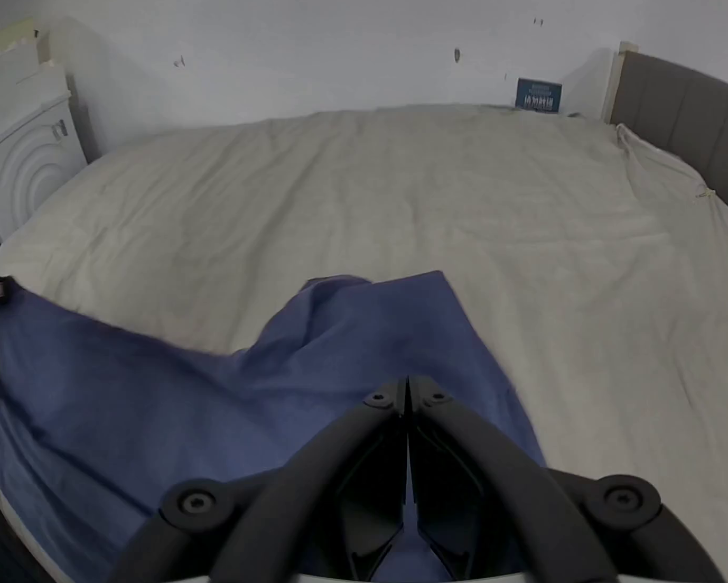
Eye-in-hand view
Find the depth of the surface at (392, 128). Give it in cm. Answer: 64.1 cm
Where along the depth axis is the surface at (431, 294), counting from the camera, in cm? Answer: 27.9 cm
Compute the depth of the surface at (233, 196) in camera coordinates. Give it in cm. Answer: 46.3 cm
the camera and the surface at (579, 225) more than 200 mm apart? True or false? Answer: true
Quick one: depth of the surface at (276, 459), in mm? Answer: 203 mm
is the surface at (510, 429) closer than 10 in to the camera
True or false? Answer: true
